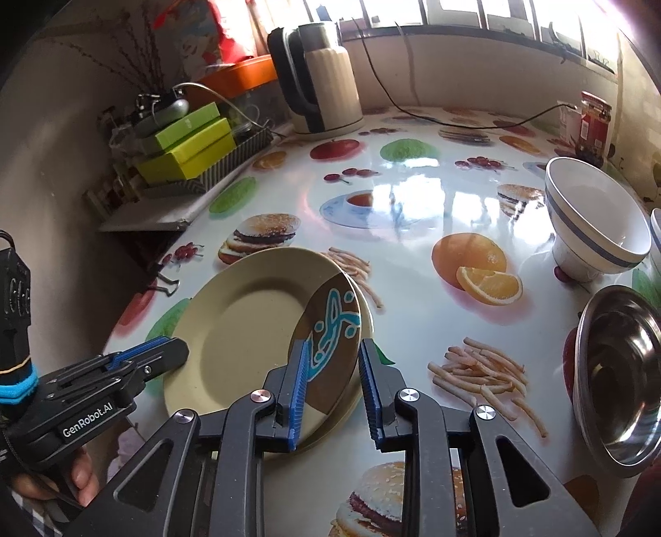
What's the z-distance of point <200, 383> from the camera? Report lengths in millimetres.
About 151 mm from the camera.
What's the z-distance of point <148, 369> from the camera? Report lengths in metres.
Around 0.120 m.
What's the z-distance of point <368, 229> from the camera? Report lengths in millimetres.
231 mm, roughly.
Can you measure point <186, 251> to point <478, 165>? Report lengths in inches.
Close to 15.8 in.
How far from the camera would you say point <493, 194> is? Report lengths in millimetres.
Looks like 225 mm.
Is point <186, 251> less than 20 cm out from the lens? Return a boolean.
false
